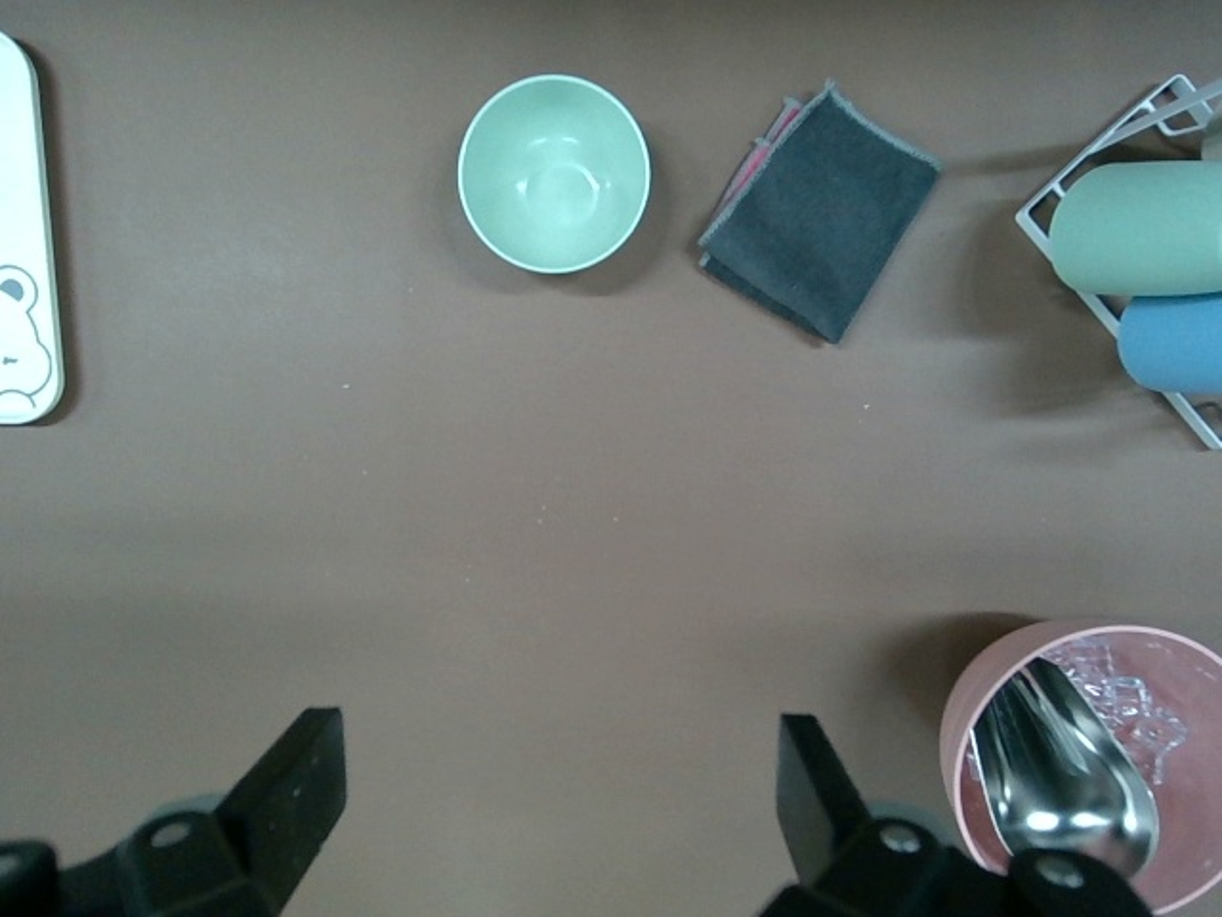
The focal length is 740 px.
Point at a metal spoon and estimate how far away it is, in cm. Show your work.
Position in the image: (1062, 784)
Endpoints: (999, 830), (1116, 744)
Size in pixels = sqrt((1116 - 999)^2 + (830 - 744)^2) = 145 px
Actual size ≈ 9.6 cm
Distance from the camera = focal length * actual size / size in pixels = 740 * 9.6 / 145 = 49.0 cm
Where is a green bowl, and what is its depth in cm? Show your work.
Position in the image: (554, 161)
Endpoints: (554, 75), (554, 272)
Size in pixels = 272 - 75 = 197 px
Actual size ≈ 12.0 cm
Distance from the camera = focal length * actual size / size in pixels = 740 * 12.0 / 197 = 45.1 cm
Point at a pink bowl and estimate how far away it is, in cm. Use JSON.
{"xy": [1180, 673], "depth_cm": 49.4}
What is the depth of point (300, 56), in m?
0.51
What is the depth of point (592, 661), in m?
0.55
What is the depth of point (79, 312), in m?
0.53
